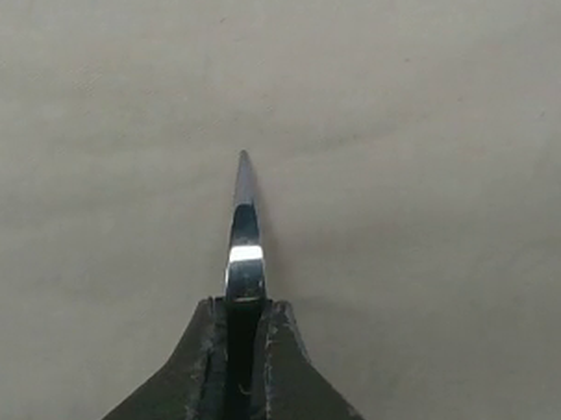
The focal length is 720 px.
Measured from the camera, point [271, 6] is 159 mm away.
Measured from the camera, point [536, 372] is 167 mm away.
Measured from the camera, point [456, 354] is 166 mm away.
